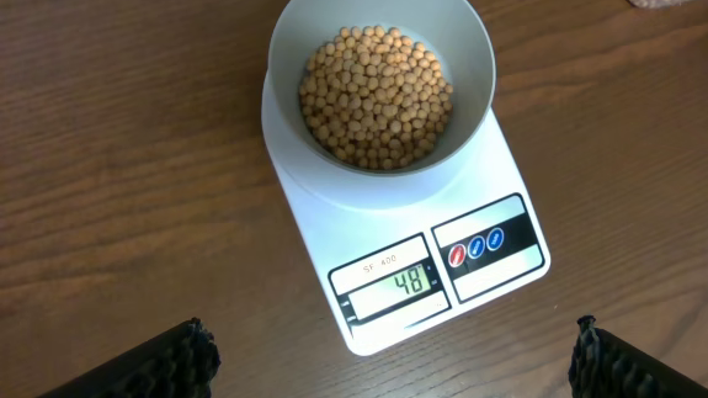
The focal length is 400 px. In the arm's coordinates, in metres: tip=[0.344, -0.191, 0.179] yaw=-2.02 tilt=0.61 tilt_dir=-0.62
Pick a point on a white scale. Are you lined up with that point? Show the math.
White scale: pixel (425, 238)
Going straight down, the gripper lands at: (365, 298)
Gap right in the picture ~ 0.039 m
Gap up in the picture ~ 0.039 m
Picture right, in the arm's axes = (cos(yaw), sin(yaw)) = (cos(-2.02), sin(-2.02)) = (-0.434, -0.901)
Picture up, in the arm's axes = (-sin(yaw), cos(yaw)) = (0.901, -0.434)
Move = gap right * picture right + gap up * picture up = 0.039 * (-0.434, -0.901) + 0.039 * (0.901, -0.434) = (0.018, -0.052) m
New position = tip + move = (0.344, -0.191) + (0.018, -0.052) = (0.362, -0.243) m
Length of the move = sqrt(0.018**2 + (-0.052)**2) = 0.055 m
Lined up (within 0.02 m)? 0.055 >= 0.02, so no
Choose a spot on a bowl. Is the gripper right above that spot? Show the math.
Bowl: pixel (434, 15)
Going straight down, the gripper lands at: (365, 298)
Gap right in the picture ~ 0.035 m
Gap up in the picture ~ 0.167 m
Picture right, in the arm's axes = (cos(yaw), sin(yaw)) = (cos(-2.02), sin(-2.02)) = (-0.434, -0.901)
Picture up, in the arm's axes = (-sin(yaw), cos(yaw)) = (0.901, -0.434)
Move = gap right * picture right + gap up * picture up = 0.035 * (-0.434, -0.901) + 0.167 * (0.901, -0.434) = (0.135, -0.104) m
New position = tip + move = (0.344, -0.191) + (0.135, -0.104) = (0.479, -0.295) m
Length of the move = sqrt(0.135**2 + (-0.104)**2) = 0.170 m
Lined up (within 0.02 m)? 0.170 >= 0.02, so no
